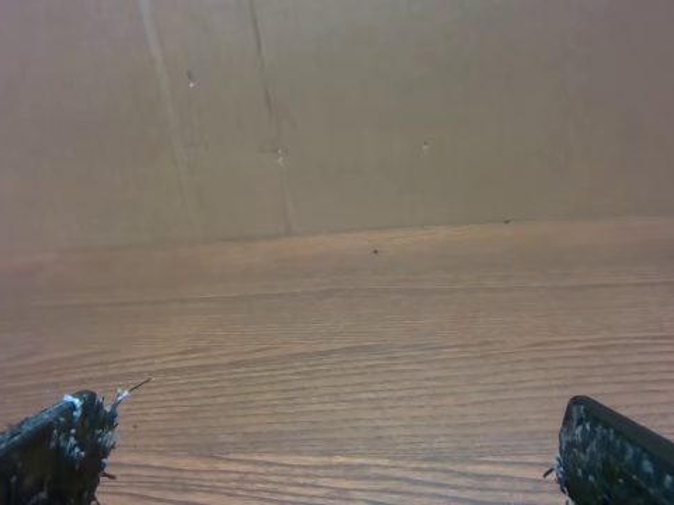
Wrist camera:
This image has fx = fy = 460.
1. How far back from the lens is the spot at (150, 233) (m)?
Maybe 0.684 metres.
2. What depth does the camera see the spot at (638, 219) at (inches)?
The spot at (638, 219) sits about 22.0 inches away.
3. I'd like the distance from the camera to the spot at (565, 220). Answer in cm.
58.2 centimetres, roughly.
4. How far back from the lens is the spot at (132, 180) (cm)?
Roughly 65.2 centimetres from the viewpoint.
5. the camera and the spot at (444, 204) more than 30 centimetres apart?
Yes.
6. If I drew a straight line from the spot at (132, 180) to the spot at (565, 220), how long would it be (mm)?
Approximately 594 millimetres.
